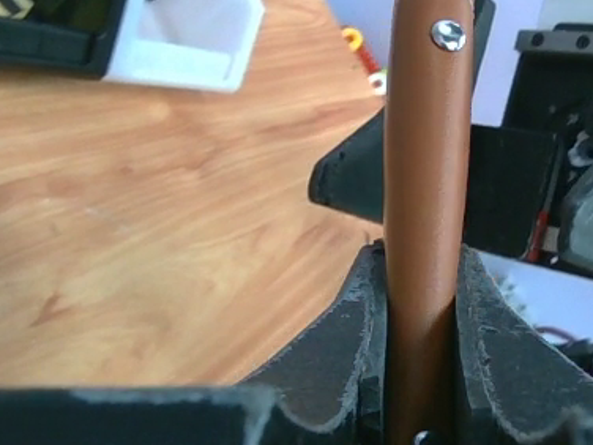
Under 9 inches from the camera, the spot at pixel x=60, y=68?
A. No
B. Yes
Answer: A
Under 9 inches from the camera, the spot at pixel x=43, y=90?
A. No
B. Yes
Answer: A
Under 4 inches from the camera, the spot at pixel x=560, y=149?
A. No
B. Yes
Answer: A
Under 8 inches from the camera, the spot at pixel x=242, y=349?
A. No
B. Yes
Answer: A
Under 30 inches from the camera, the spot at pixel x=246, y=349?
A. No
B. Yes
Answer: B
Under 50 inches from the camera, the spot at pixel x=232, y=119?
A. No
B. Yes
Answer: B
